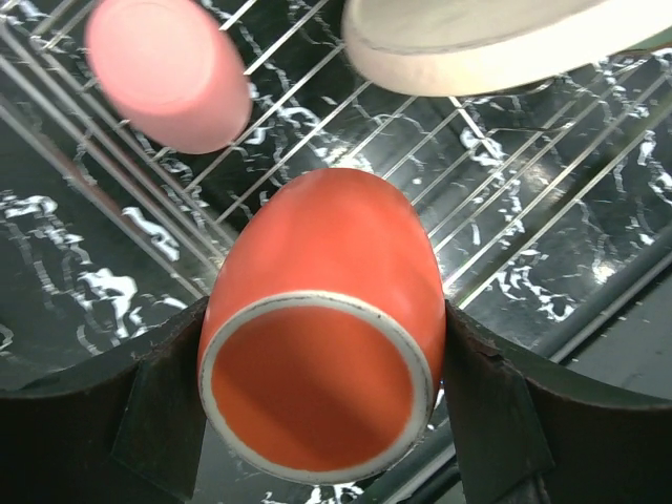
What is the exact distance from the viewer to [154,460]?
0.09 m

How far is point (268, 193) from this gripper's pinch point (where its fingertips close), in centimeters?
19.2

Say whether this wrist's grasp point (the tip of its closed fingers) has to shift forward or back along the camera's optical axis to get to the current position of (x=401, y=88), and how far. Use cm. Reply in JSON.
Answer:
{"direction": "forward", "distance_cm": 4.5}

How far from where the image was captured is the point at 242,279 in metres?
0.10

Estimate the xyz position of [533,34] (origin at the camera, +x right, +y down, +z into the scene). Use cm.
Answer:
(7.4, -8.3, 15.2)

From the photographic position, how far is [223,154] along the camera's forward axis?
0.31 m

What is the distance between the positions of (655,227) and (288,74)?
1.204ft

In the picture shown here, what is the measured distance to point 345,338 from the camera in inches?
3.63

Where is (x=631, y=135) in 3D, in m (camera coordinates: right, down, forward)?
(0.265, -0.108, 0.364)

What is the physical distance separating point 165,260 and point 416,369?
0.27 meters

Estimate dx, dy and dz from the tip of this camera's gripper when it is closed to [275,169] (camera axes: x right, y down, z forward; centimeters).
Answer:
(-4.6, -8.6, 16.9)

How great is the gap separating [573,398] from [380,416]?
47 mm

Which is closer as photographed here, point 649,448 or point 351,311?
point 649,448

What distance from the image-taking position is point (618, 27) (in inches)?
5.63

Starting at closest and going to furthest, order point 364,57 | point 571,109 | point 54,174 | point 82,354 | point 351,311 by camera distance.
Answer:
point 351,311 → point 364,57 → point 54,174 → point 82,354 → point 571,109

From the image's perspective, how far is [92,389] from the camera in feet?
0.22

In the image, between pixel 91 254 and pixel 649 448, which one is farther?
pixel 91 254

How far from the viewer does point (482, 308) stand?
1.219ft

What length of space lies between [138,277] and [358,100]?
22.0cm

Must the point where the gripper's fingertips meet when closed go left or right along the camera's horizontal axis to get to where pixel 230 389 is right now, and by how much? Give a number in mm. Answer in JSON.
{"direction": "left", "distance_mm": 24}

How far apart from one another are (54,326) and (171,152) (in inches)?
6.38

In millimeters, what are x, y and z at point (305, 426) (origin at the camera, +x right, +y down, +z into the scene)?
(-8, 42, 101)

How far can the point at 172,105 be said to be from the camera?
179 millimetres

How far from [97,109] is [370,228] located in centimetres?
27.0

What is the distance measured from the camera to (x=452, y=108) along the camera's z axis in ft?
1.09

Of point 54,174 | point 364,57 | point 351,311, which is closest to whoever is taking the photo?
point 351,311

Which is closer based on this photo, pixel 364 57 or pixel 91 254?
pixel 364 57
